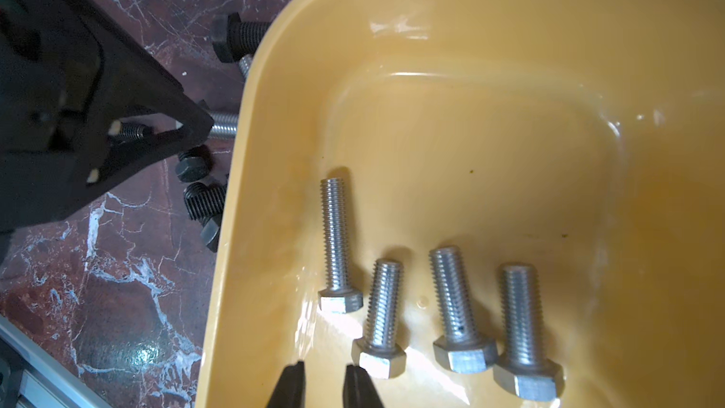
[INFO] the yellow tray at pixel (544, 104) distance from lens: 0.14 m
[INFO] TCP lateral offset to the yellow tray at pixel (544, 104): Right by 0.10 m
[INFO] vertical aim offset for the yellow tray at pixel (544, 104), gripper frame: Up by 0.06 m
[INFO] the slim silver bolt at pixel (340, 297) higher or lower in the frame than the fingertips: Higher
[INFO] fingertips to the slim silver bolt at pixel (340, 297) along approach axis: 0.06 m
